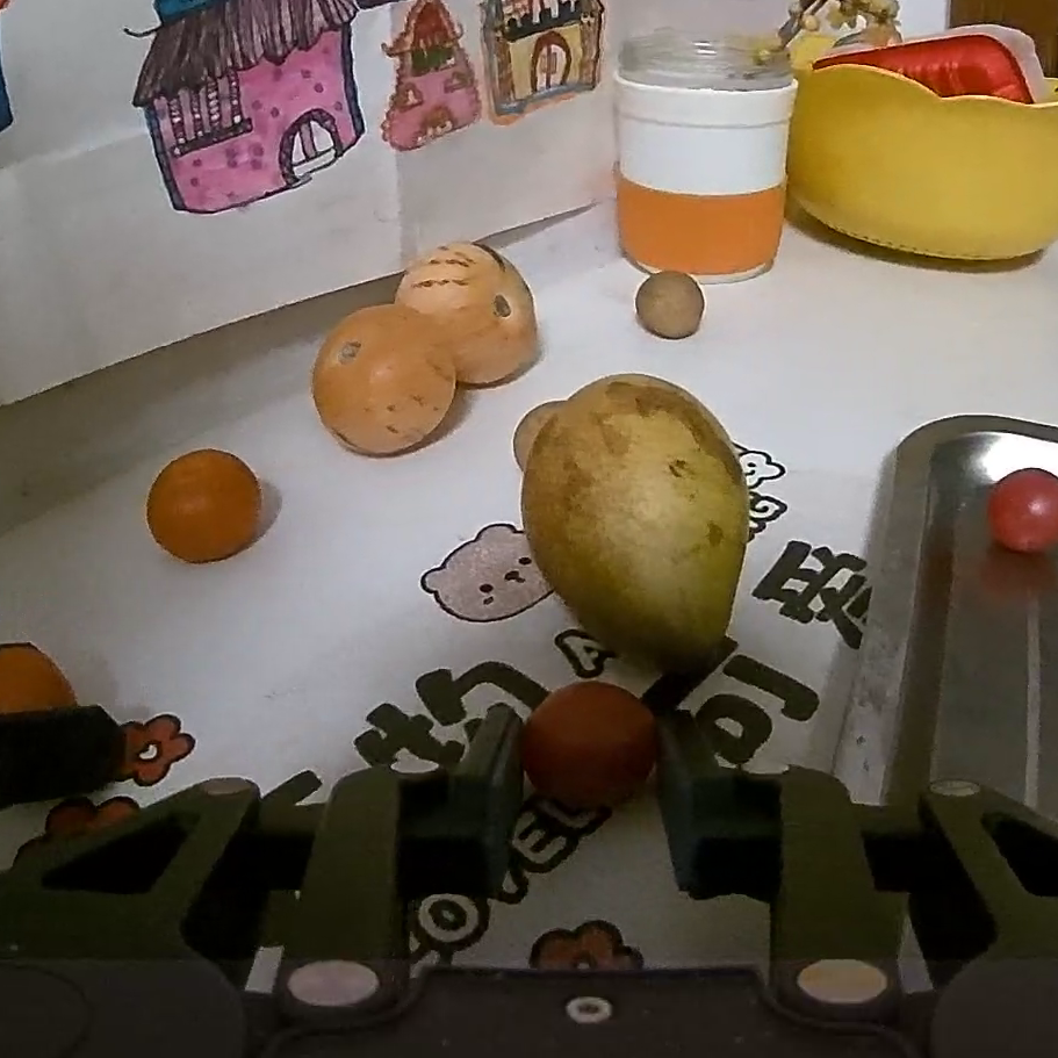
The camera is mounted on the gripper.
Q1. Would a person facing the camera need to reach to their left to get the red fruit seen at (x=1028, y=506)?
A1. yes

Q2. To decrease the gap between the yellow-brown pear seen at (x=634, y=491) and the red fruit seen at (x=1028, y=506) by moving only the yellow-brown pear seen at (x=634, y=491), do I sweep it left or right in the image?
A2. right

Q3. To put the yellow bowl seen at (x=905, y=166) at the image centre by sliding the object itself, should it move right or left?
A3. left

Q4. Claim one: the red fruit seen at (x=1028, y=506) is bigger than the yellow-brown pear seen at (x=634, y=491). Claim two: the yellow-brown pear seen at (x=634, y=491) is bigger than the red fruit seen at (x=1028, y=506). Which claim is true, claim two or claim one?
A4. claim two

Q5. Would the red fruit seen at (x=1028, y=506) slide through a gap that the yellow-brown pear seen at (x=634, y=491) only barely fits through?
A5. yes

